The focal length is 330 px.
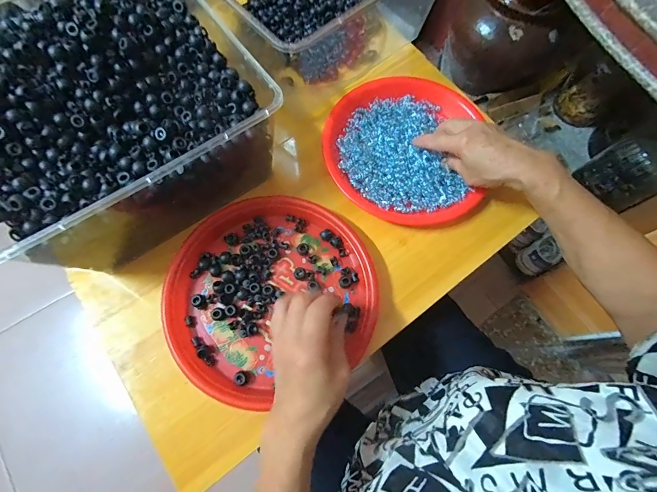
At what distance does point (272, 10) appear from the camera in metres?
0.539

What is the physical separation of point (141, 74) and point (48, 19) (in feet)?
0.315

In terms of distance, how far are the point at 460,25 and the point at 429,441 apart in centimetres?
107.4

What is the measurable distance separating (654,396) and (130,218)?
0.506m

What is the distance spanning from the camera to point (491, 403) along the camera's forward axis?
24.0cm

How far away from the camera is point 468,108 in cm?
48.0

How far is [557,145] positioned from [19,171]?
1.252m

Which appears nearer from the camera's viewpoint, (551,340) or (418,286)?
(418,286)

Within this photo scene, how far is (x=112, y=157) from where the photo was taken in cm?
33.1

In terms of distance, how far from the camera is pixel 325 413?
272 millimetres

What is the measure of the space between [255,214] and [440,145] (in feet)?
0.804

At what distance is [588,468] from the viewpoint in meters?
0.188

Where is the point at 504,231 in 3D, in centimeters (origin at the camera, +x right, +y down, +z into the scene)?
(23.7, -1.9, 44.3)

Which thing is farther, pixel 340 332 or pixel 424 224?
pixel 424 224

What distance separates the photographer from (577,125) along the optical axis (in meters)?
1.089

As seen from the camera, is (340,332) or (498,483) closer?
(498,483)

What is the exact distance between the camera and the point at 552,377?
891 mm

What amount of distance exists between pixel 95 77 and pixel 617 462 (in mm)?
521

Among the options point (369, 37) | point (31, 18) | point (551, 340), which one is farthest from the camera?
point (551, 340)

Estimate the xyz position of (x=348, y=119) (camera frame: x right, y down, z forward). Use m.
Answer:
(0.029, -0.183, 0.475)

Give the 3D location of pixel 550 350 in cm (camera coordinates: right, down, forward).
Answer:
(61.0, 28.9, 90.9)

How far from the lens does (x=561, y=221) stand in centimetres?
35.3

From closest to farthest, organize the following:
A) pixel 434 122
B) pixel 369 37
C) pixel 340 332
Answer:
pixel 340 332, pixel 434 122, pixel 369 37
